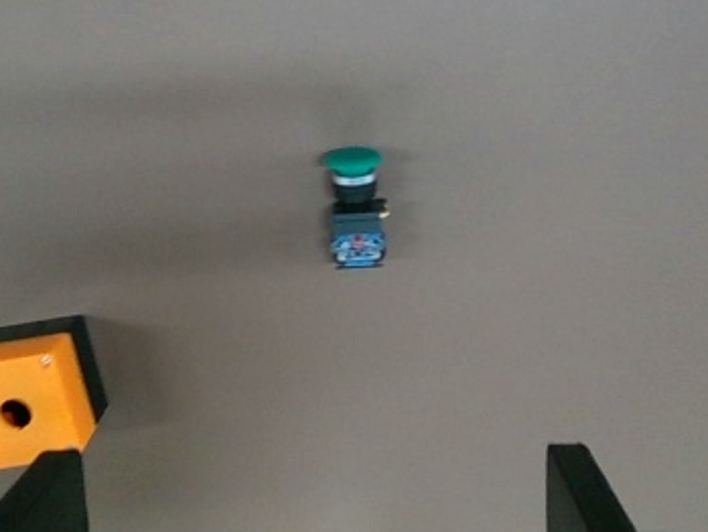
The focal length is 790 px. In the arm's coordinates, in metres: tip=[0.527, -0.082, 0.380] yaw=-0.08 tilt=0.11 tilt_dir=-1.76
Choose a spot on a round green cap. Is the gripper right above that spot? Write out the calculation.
Round green cap: pixel (347, 161)
Spot straight below the gripper: (352, 131)
Offset right in the picture ≈ -0.003 m
Offset up in the picture ≈ -0.017 m
Picture right, in the arm's axes = (cos(yaw), sin(yaw)) = (cos(-0.08), sin(-0.08)) = (0.997, -0.080)
Picture up, in the arm's axes = (-sin(yaw), cos(yaw)) = (0.080, 0.997)
Move = offset right · picture right + offset up · picture up = -0.003 · (0.997, -0.080) + (-0.017) · (0.080, 0.997) = (-0.004, -0.017) m
New position = tip + move = (0.527, -0.082) + (-0.004, -0.017) = (0.523, -0.099) m
Distance to move = √((-0.004)² + (-0.017)²) = 0.017 m
Lined up (within 0.02 m)? 0.017 < 0.02, so yes
